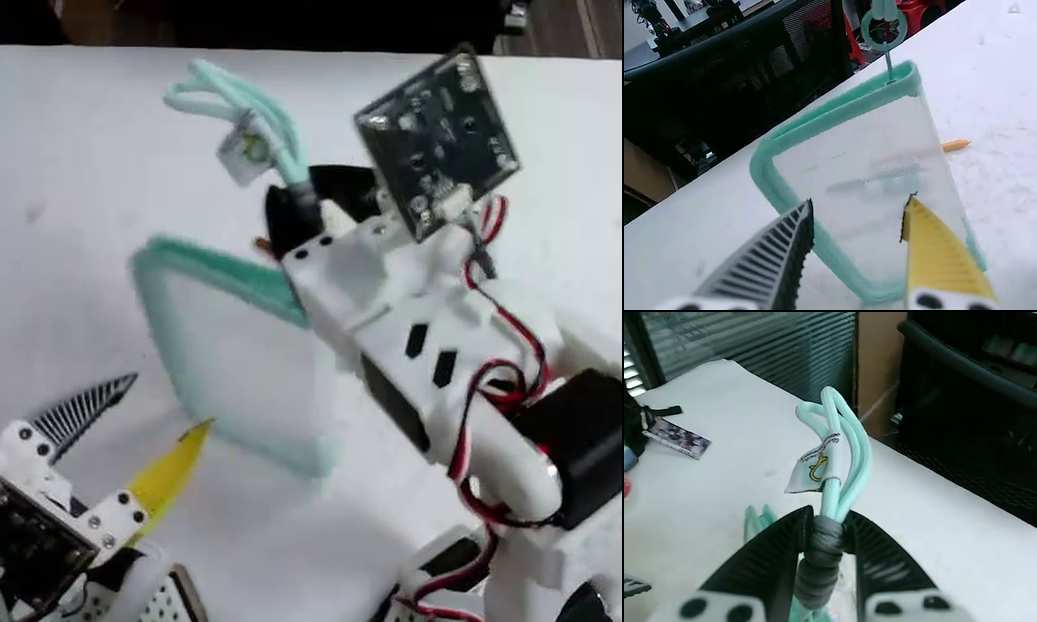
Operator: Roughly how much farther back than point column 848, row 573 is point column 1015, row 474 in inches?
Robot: 7.0
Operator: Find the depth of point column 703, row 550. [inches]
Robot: 17.1
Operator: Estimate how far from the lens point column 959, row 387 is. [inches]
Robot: 21.5
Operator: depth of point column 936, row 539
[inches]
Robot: 19.4
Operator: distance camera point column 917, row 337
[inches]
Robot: 21.3
